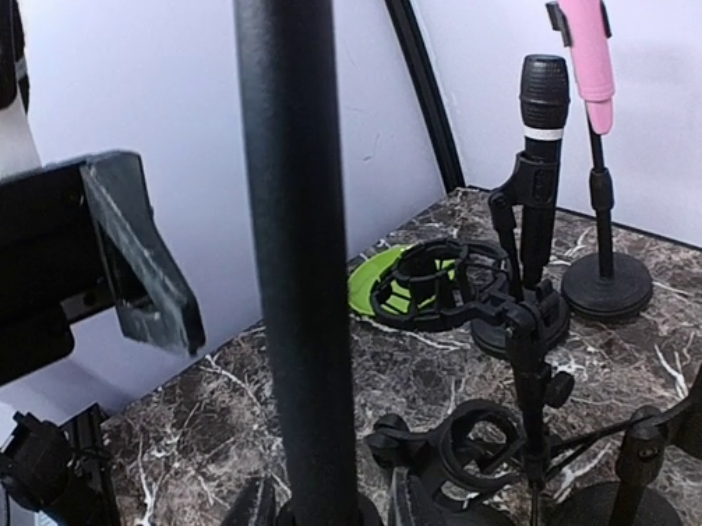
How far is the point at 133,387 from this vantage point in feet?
2.17

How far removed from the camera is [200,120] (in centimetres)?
61.2

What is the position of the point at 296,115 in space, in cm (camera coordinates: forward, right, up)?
(4.7, -0.5, 1.5)

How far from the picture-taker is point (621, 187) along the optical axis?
0.57m

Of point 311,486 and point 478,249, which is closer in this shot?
point 311,486

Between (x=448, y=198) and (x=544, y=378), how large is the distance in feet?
1.91

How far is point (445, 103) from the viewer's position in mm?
788

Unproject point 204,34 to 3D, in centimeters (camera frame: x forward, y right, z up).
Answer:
(57.8, -19.7, 31.1)

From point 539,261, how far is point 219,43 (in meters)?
0.49

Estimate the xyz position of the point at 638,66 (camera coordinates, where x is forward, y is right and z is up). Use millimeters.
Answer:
(453, 334, 224)

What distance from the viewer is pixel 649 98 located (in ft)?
1.52

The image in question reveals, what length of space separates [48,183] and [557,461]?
15.69 inches

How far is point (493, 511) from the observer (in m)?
0.33

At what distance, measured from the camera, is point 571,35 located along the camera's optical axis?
31.1 cm

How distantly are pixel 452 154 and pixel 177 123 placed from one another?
48.1 centimetres

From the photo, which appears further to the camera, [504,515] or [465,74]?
[465,74]

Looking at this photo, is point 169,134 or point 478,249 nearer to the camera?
point 478,249

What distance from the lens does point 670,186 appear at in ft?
1.64

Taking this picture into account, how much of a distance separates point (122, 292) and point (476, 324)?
42.1cm

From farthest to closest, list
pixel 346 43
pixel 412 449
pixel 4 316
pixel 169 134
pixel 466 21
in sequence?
pixel 346 43 > pixel 466 21 > pixel 169 134 > pixel 412 449 > pixel 4 316

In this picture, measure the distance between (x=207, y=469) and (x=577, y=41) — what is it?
0.54 meters

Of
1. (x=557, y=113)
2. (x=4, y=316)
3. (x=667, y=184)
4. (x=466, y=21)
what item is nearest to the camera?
(x=4, y=316)

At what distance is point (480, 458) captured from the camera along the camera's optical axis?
0.668 ft
